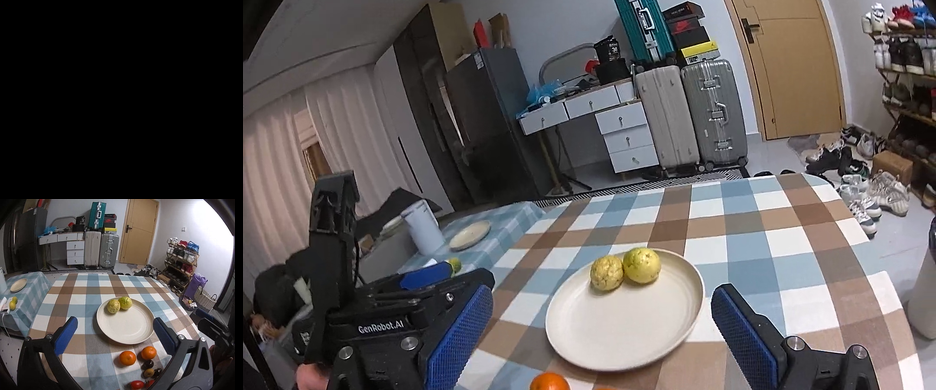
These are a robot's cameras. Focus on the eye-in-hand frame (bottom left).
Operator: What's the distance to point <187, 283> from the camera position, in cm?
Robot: 141.0
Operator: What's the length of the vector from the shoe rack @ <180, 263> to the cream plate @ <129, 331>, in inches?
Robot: 77.0
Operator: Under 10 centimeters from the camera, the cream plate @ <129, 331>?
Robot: No
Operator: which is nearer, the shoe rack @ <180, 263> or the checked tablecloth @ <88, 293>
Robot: checked tablecloth
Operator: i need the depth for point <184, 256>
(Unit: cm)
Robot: 131.0
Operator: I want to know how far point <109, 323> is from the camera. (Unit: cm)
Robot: 32.5
